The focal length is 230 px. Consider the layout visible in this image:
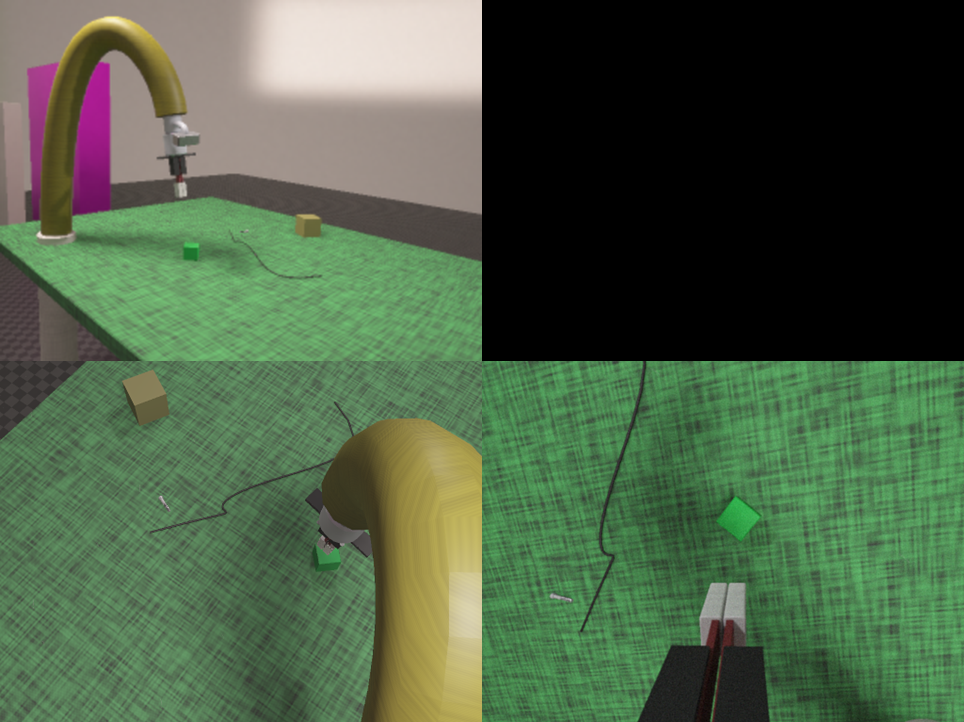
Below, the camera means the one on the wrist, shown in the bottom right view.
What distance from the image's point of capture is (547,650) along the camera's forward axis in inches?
13.70

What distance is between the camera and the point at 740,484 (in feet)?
0.84

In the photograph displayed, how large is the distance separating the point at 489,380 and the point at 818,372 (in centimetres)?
37.7

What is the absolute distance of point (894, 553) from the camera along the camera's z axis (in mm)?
237

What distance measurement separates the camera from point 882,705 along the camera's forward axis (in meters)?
0.27

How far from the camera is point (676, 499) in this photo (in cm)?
27.5

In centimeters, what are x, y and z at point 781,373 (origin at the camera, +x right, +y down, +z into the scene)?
(6.0, -17.1, 23.2)

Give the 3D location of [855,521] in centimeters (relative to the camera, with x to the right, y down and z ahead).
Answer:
(14.4, -2.2, 24.0)

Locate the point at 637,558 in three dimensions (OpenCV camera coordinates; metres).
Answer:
(-0.105, 0.021, 0.297)

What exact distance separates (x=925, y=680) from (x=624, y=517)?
16.16 inches

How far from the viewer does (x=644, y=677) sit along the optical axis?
325 mm

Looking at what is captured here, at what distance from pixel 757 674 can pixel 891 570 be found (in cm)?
24.7

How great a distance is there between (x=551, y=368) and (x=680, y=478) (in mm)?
192

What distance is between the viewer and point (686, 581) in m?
0.29

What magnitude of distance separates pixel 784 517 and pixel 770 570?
0.06m

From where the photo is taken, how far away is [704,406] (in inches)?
9.91

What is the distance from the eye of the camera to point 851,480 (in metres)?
0.23

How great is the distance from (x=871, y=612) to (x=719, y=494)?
8.76 inches
